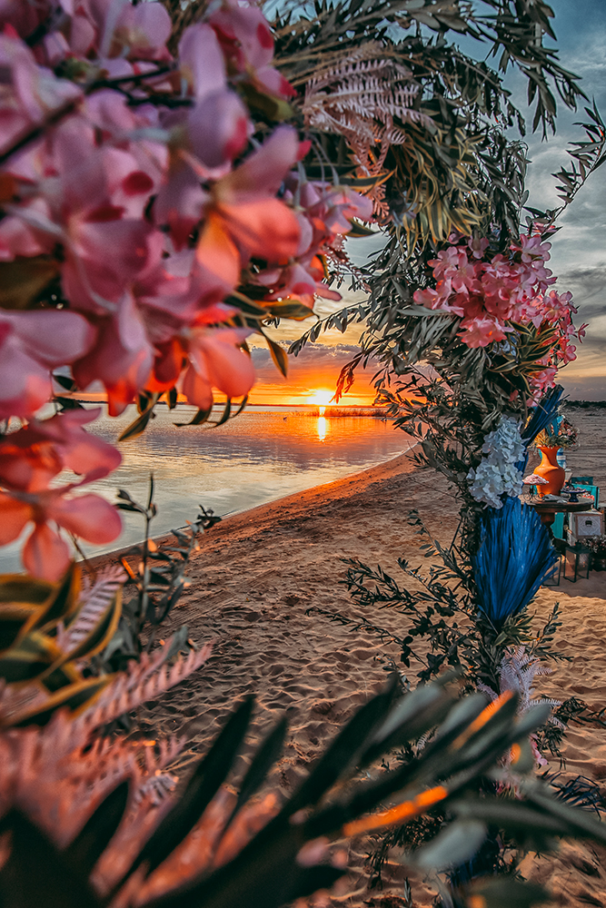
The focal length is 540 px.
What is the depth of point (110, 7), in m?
0.33
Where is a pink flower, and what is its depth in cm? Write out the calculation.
Position in the image: (251, 212)
Edges: (223, 279), (289, 128)
Span in the image = √((289 - 223)² + (279 - 128)²) = 165 px
Actual span ≈ 8.8 cm
Distance from the camera = focal length · actual span / span in the image = 540 · 8.8 / 165 = 28.8 cm
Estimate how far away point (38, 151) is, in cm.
28.4
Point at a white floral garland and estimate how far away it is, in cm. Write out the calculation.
Position in the image: (499, 464)
Edges: (487, 504), (513, 416)
Span in the image = √((513 - 487)² + (504 - 416)²) = 92 px
Actual span ≈ 21.1 cm
Distance from the camera = focal length · actual span / span in the image = 540 · 21.1 / 92 = 123.8 cm
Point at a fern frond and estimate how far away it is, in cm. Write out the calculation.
Position in the image: (140, 686)
Edges: (74, 721), (211, 646)
Span in the image = √((211 - 74)² + (721 - 646)²) = 156 px
Actual span ≈ 9.7 cm
Distance from the camera = focal length · actual span / span in the image = 540 · 9.7 / 156 = 33.6 cm
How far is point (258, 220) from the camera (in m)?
0.29
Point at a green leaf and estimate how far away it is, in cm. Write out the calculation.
Position in the image: (199, 788)
Edges: (150, 872), (253, 699)
Span in the image = √((253 - 150)² + (872 - 699)²) = 201 px
Actual span ≈ 10.0 cm
Distance from the camera = focal length · actual span / span in the image = 540 · 10.0 / 201 = 26.9 cm
